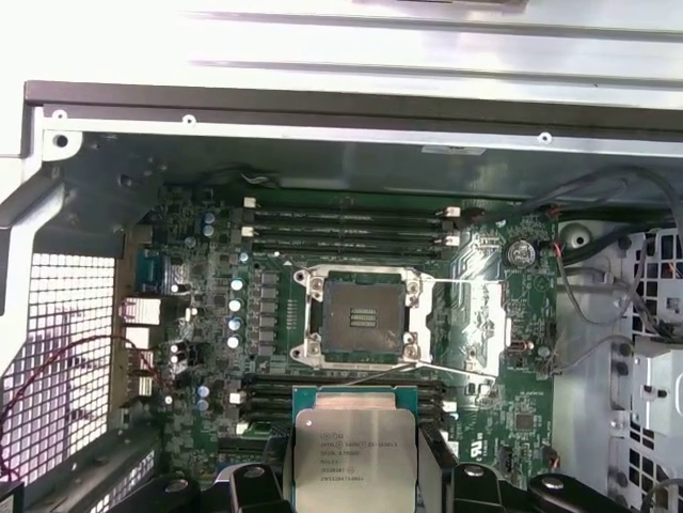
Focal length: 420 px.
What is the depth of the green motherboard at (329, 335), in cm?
30.7
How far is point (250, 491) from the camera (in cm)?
9.7
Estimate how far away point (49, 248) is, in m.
0.207
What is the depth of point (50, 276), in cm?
21.0
